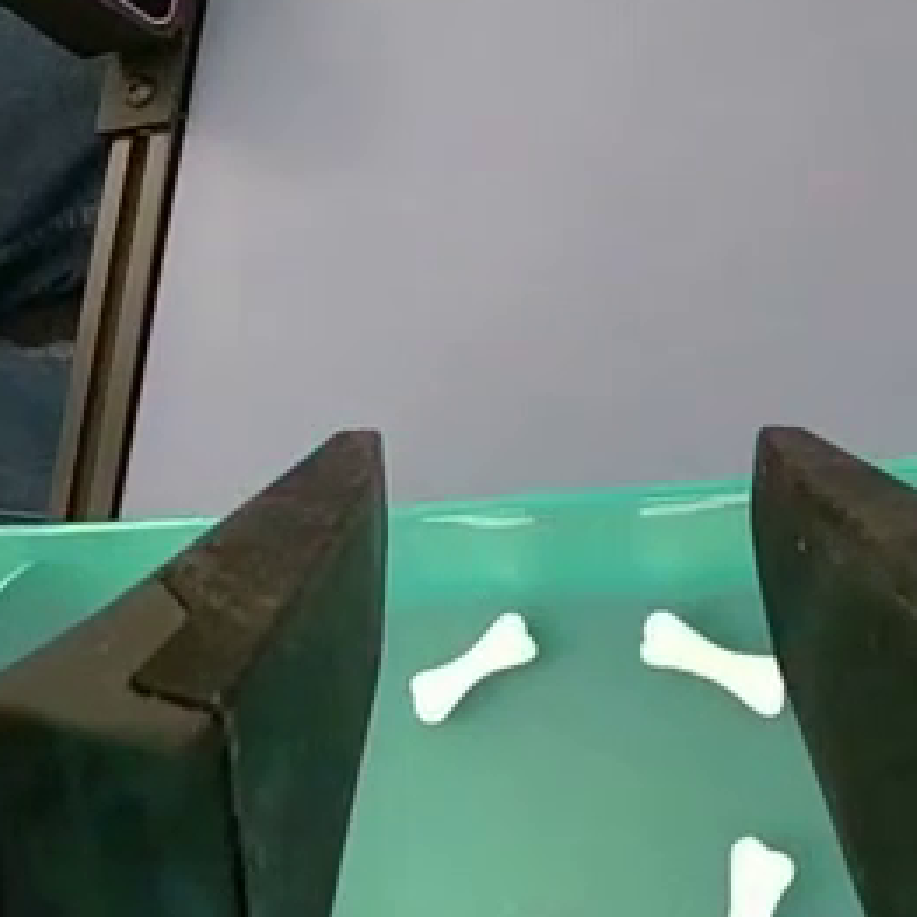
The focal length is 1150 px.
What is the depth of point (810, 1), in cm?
22.5
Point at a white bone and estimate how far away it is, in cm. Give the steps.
Position in the image: (498, 649)
Edge pixels: (415, 705), (526, 631)
Apparent size = √((526 - 415)² + (705 - 631)²) = 133 px
Physical size ≈ 2.6 cm
Depth = focal length · physical size / apparent size = 1150 · 2.6 / 133 = 22.5 cm
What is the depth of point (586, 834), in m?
0.194
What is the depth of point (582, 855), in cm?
19.3
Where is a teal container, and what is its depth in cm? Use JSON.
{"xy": [554, 810], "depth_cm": 19.8}
